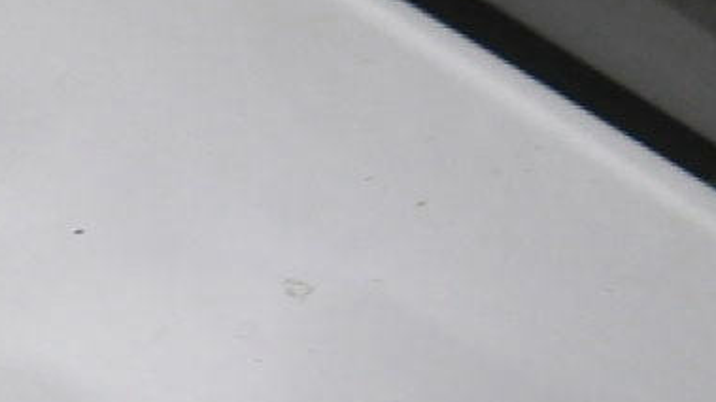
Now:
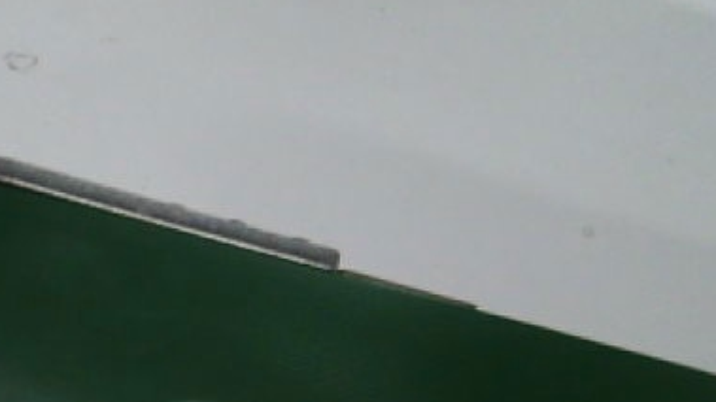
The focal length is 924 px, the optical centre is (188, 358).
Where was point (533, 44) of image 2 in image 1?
out of view
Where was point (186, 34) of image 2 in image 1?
[439, 285]
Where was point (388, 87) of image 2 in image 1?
[602, 365]
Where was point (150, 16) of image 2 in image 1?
[411, 262]
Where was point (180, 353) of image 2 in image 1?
out of view
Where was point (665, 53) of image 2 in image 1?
out of view
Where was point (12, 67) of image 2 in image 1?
[289, 292]
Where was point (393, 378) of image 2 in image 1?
out of view
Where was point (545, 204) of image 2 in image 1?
out of view
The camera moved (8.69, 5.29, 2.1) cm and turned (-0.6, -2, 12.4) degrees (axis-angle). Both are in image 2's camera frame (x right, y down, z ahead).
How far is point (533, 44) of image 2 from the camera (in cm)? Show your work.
Same point in image 1: out of view, so can't triangulate
Estimated depth ≈ 31.0 cm
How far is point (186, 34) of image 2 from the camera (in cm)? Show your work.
Same point in image 1: (439, 285)
Lens distortion: small
Without the rotation = (439, 285) rotated by (0.6, 2, -12.4) degrees = (451, 218)
Shift in x = 451 - 186 = 265 px
Pixels from centre = 451 - 188 = 263 px
Depth = (focal length * move right - pixels from centre * move ahead) / shift = (924 * 8.69 - 263 * 2.1) / 265 = (8029.56 - 552.3) / 265 = 7477.26 / 265 = 28.2 cm
